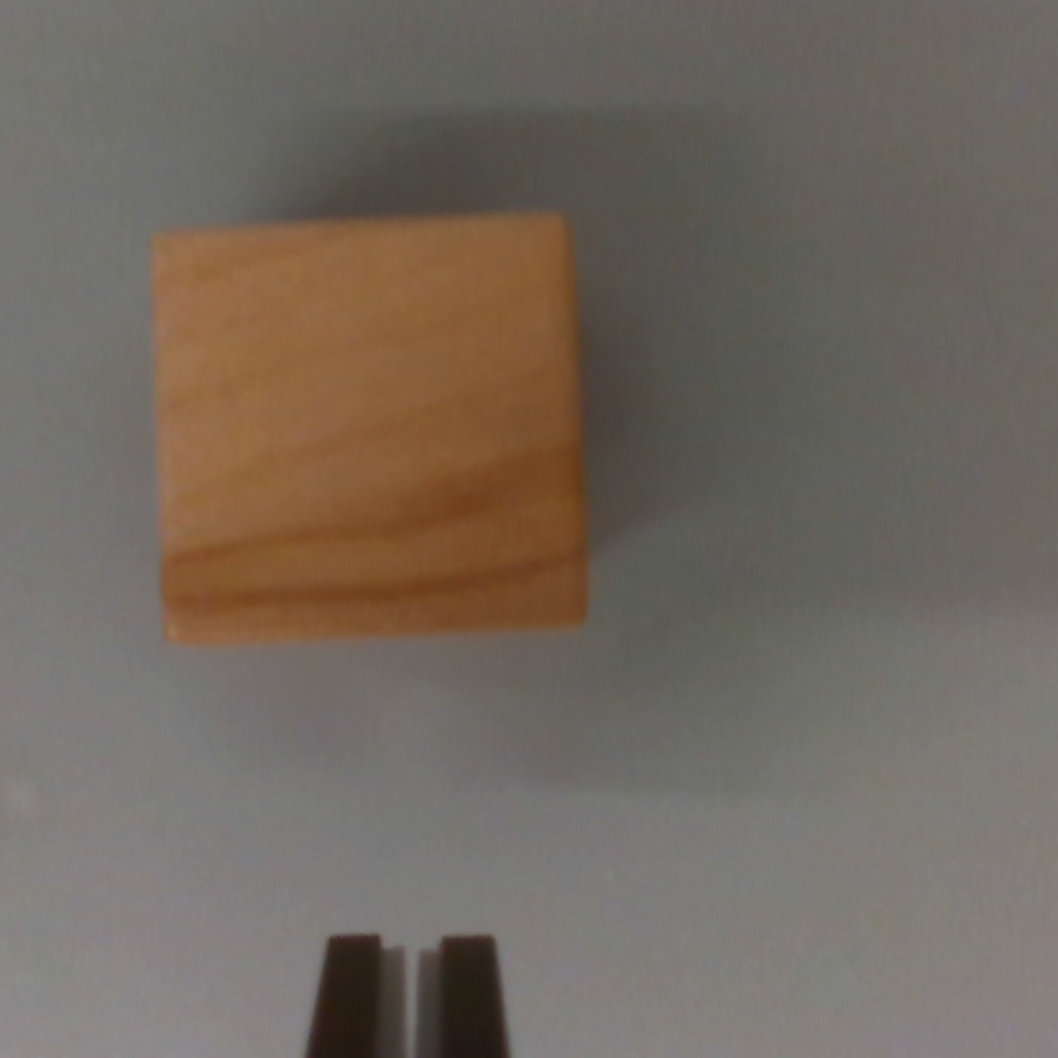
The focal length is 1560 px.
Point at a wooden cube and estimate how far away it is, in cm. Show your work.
Pixel: (369, 392)
Opposite edges: (160, 436), (582, 419)
Span in pixels = sqrt((582 - 160)^2 + (436 - 419)^2) = 422 px
Real span ≈ 4.4 cm
Depth = focal length * real span / span in pixels = 1560 * 4.4 / 422 = 16.3 cm
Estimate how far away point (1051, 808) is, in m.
0.20
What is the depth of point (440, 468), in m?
0.16
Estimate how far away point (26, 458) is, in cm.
20.4
